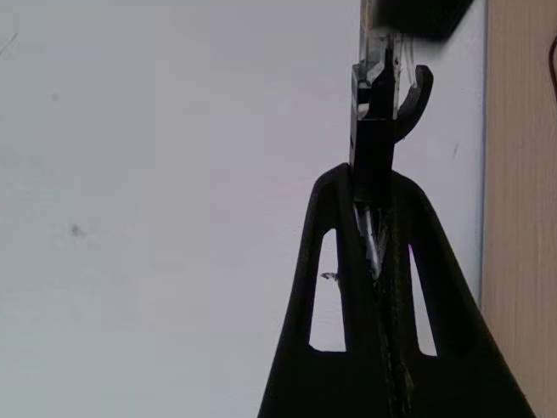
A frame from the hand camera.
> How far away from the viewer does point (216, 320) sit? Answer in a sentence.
In this image, the depth of point (216, 320) is roughly 36.6 centimeters.
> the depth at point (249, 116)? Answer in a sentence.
The range from the camera to point (249, 116) is 38.7 centimeters.
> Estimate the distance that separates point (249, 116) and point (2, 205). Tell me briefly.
Straight-line distance, point (249, 116) to point (2, 205): 16.2 centimeters.
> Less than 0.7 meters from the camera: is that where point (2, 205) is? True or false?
true
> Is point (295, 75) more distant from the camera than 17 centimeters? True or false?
true
